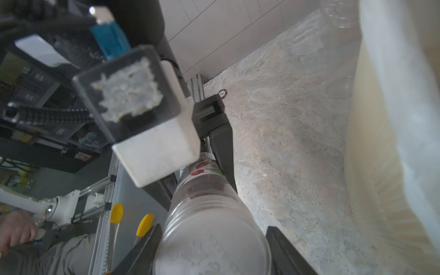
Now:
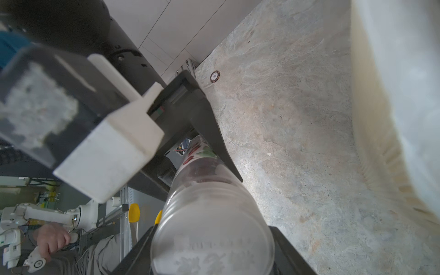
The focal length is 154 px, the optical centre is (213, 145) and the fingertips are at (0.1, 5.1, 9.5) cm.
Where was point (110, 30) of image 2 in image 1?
[161, 40]
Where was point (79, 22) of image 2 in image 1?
[134, 25]
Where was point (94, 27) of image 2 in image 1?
[147, 33]
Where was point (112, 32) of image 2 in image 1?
[161, 42]
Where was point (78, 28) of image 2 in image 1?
[132, 30]
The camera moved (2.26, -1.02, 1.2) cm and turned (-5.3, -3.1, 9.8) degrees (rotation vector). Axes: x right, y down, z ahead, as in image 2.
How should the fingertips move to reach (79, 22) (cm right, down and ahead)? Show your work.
Same point in image 1: (134, 25)
Lens distortion: small
With the camera's turn undone = (134, 25) rotated by (5.3, 3.1, -9.8) degrees = (118, 20)
Parallax in x = 118 - 79 = 39 px
Pixels from centre = 118 - 213 = -95 px
Depth = (focal length * move right - pixels from centre * move ahead) / parallax = (154 * 2.26 - (-95) * 1.2) / 39 = (348.04 - (-114)) / 39 = 462.04 / 39 = 11.8 cm
Right of the camera: about -10.3 cm
Down from the camera: about -8.8 cm
Offset = (right, down, depth) - fingertips = (-10.3, -8.8, 11.8) - (0.1, 5.1, 9.5) = (-10.4, -13.9, 2.3) cm
If I closed now, would that point be between the fingertips? no
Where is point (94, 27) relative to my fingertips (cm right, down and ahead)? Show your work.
Same point in image 1: (147, 33)
Lens distortion: small
With the camera's turn undone = (147, 33) rotated by (5.3, 3.1, -9.8) degrees = (132, 26)
Parallax in x = 132 - 94 = 38 px
Pixels from centre = 132 - 213 = -81 px
Depth = (focal length * move right - pixels from centre * move ahead) / parallax = (154 * 2.26 - (-81) * 1.2) / 38 = (348.04 - (-97.2)) / 38 = 445.24 / 38 = 11.7 cm
Right of the camera: about -9.0 cm
Down from the camera: about -8.4 cm
Offset = (right, down, depth) - fingertips = (-9.0, -8.4, 11.7) - (0.1, 5.1, 9.5) = (-9.1, -13.5, 2.2) cm
If I closed now, would that point be between the fingertips? no
